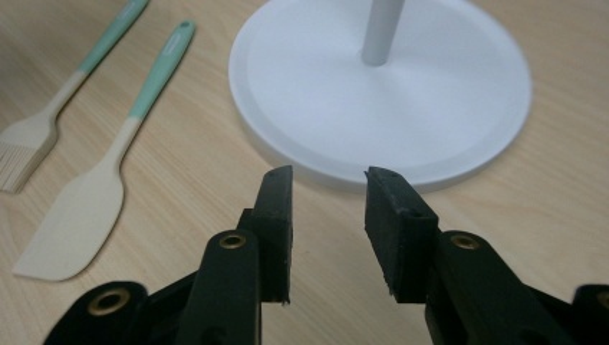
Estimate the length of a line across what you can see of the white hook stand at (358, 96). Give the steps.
True size ≈ 19.3 cm
Endpoints: (233, 96), (530, 96)
Apparent size = 530 − 233 = 297 px
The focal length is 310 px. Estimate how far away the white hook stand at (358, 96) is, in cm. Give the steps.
Depth = focal length × true size / apparent size = 310 × 19.3 / 297 = 20.1 cm
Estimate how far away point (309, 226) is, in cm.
17.3
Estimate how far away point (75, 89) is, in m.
0.23
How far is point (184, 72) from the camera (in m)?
0.23
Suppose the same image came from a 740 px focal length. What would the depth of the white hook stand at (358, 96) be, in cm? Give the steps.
Depth = focal length × true size / apparent size = 740 × 19.3 / 297 = 48.1 cm
